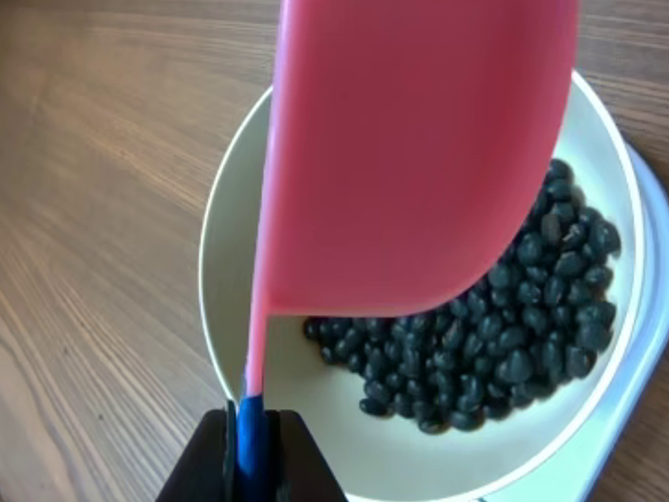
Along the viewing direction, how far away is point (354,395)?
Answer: Point (354,395) is at a depth of 0.262 m.
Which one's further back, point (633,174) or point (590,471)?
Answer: For point (633,174) versus point (590,471), the deeper object is point (590,471).
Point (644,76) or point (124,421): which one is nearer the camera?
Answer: Between point (644,76) and point (124,421), the one more in the foreground is point (644,76).
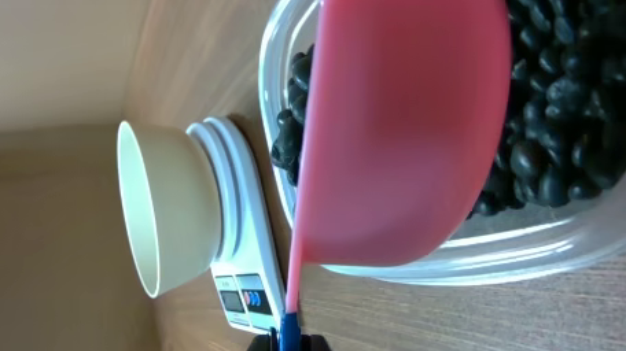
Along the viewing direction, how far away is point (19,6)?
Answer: Point (19,6) is at a depth of 0.599 m.
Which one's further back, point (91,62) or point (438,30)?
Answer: For point (91,62) versus point (438,30), the deeper object is point (91,62).
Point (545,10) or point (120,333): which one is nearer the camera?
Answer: Between point (545,10) and point (120,333), the one more in the foreground is point (545,10).
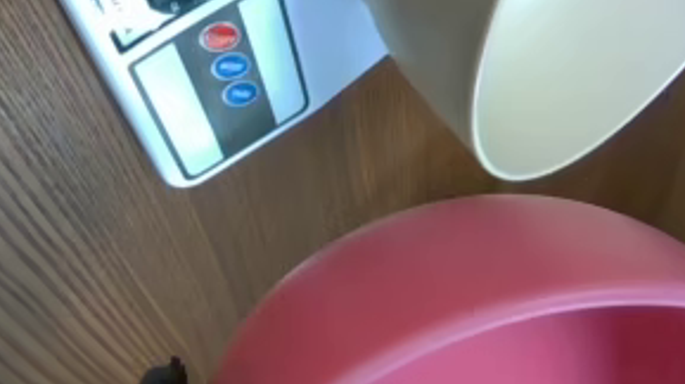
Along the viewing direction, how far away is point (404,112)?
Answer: Point (404,112) is at a depth of 0.398 m.
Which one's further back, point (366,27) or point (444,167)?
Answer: For point (366,27) versus point (444,167), the deeper object is point (444,167).
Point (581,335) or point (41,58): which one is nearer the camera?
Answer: Between point (581,335) and point (41,58), the one more in the foreground is point (581,335).
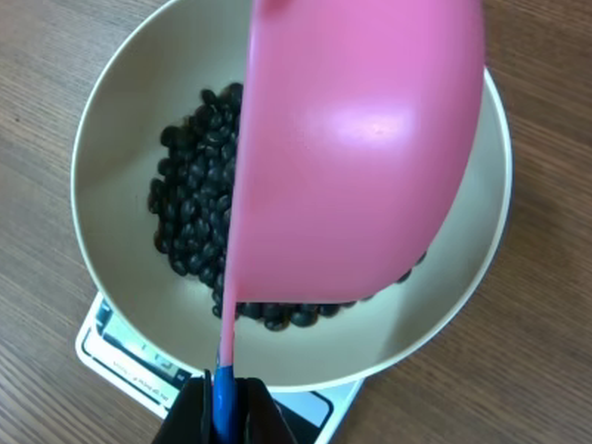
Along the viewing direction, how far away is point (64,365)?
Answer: Point (64,365) is at a depth of 0.286 m.
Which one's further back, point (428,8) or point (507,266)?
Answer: For point (428,8) versus point (507,266), the deeper object is point (507,266).
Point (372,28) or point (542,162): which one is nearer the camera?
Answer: Between point (372,28) and point (542,162), the one more in the foreground is point (372,28).
